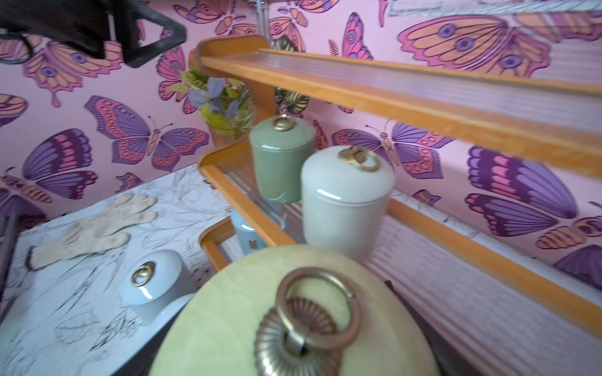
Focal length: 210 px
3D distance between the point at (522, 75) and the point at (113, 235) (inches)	30.2
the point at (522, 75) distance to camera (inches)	12.7
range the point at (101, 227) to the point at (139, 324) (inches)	9.9
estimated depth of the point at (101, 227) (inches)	17.5
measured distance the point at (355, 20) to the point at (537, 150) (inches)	20.5
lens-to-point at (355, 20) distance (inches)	18.7
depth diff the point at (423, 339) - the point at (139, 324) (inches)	-9.6
